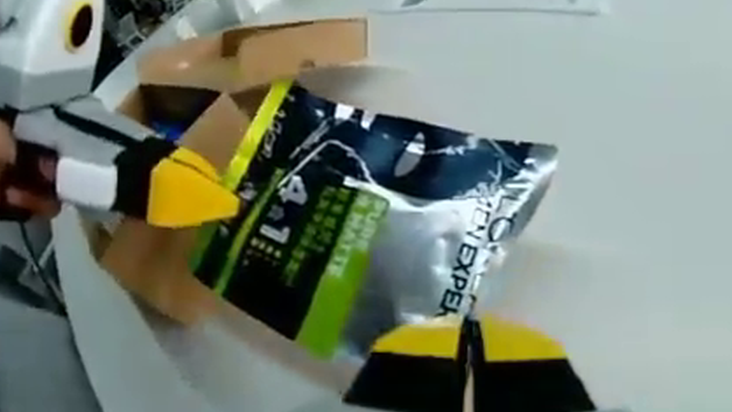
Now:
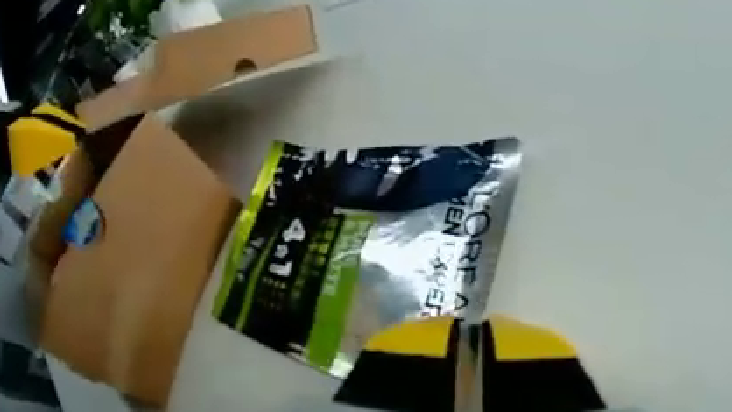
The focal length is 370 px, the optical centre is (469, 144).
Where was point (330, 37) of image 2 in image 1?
[377, 45]
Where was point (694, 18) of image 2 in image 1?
[691, 95]
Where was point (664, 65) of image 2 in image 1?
[649, 135]
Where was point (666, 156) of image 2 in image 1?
[623, 213]
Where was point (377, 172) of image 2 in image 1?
moved
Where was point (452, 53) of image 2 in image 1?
[481, 87]
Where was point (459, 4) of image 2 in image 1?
[497, 39]
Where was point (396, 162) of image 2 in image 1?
moved
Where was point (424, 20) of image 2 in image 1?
[464, 48]
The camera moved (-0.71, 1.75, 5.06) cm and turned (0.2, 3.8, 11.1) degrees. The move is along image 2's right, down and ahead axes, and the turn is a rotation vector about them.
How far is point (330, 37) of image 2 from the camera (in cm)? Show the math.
Same point in image 1: (377, 45)
Lens distortion: too large to triangulate
Depth by eye ≈ 33.7 cm
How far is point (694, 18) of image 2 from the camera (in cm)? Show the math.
Same point in image 1: (691, 95)
Lens distortion: too large to triangulate
Depth by eye ≈ 20.3 cm
